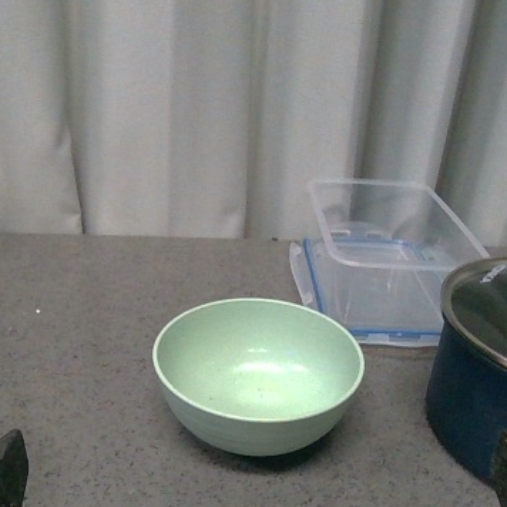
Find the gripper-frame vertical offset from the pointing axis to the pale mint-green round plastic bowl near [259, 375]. 18.6 centimeters down.
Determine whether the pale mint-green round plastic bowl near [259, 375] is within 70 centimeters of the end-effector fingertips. Yep.
